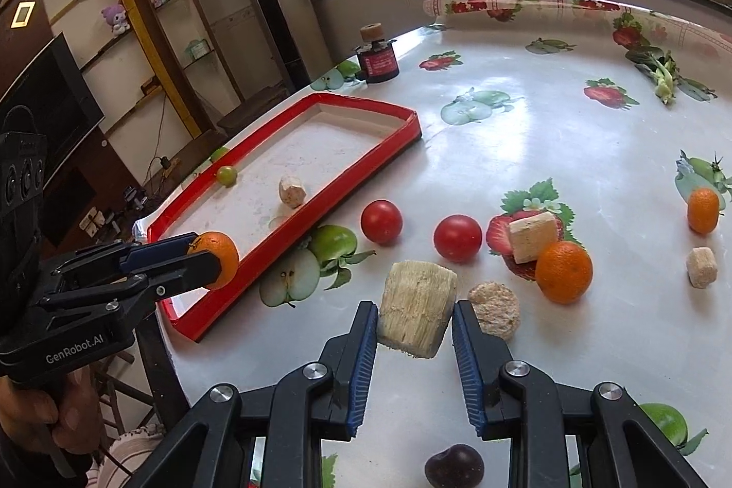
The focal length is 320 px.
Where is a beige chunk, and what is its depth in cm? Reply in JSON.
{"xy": [420, 291], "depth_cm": 11.7}
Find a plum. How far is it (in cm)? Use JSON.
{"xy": [454, 470], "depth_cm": 11.5}
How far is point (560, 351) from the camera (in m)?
0.16
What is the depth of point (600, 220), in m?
0.21
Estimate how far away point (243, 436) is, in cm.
6.1
